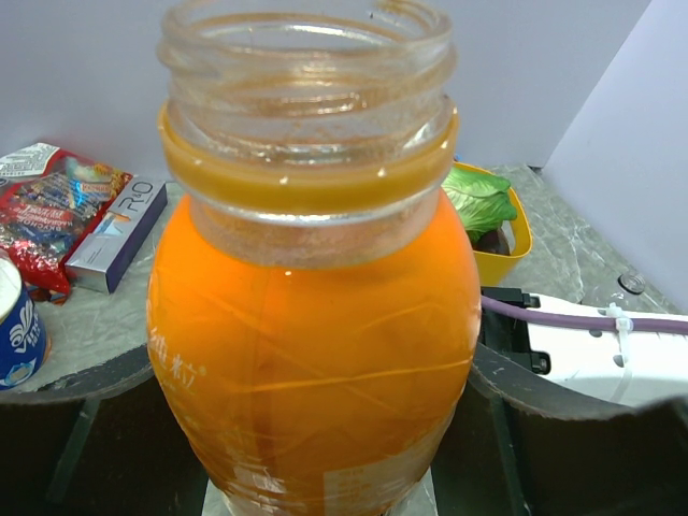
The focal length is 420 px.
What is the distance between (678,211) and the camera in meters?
0.750

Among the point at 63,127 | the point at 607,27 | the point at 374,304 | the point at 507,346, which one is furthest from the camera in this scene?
the point at 607,27

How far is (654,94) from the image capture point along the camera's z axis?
76.3 centimetres

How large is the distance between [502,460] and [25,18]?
2.114ft

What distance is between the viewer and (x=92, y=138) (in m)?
0.607

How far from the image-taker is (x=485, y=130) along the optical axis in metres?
0.877

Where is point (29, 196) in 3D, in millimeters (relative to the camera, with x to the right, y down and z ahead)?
(-394, -81, 524)

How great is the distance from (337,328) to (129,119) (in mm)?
662

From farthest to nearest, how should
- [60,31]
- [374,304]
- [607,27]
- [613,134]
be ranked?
1. [613,134]
2. [607,27]
3. [60,31]
4. [374,304]

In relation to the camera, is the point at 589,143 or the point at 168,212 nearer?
the point at 168,212

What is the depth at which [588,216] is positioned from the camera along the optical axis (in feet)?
2.991

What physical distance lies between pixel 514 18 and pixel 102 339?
783mm

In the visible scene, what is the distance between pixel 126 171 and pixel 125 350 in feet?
1.059

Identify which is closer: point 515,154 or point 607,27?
point 607,27

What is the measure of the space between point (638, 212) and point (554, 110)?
268mm

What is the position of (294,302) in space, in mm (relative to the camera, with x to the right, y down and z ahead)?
(-7, 6, 62)

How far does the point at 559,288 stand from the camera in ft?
2.313

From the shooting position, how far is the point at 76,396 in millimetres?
66

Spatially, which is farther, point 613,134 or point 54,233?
point 613,134

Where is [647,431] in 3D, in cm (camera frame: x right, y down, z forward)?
(3.0, 1.7, 4.1)

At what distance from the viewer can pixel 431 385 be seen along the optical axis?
6.9cm

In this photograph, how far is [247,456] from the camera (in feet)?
0.227

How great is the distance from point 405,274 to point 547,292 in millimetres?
705
